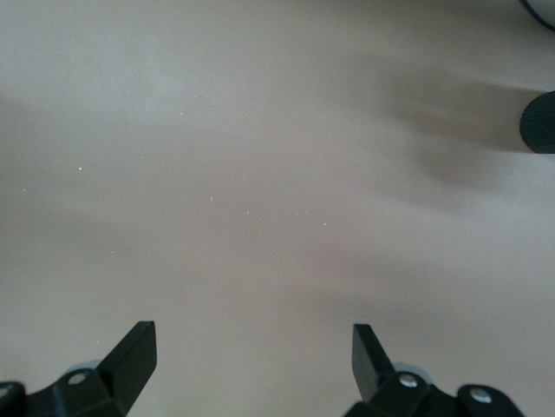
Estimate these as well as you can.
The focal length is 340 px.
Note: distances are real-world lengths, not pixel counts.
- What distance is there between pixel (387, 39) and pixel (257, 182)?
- 298 millimeters
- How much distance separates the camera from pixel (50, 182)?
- 551 millimeters
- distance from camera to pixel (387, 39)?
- 512 millimeters
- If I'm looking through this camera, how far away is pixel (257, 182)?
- 549 millimeters
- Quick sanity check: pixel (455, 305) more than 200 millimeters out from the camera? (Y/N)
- Y
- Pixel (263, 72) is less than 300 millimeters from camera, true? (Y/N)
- N
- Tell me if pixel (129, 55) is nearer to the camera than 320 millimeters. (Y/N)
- N
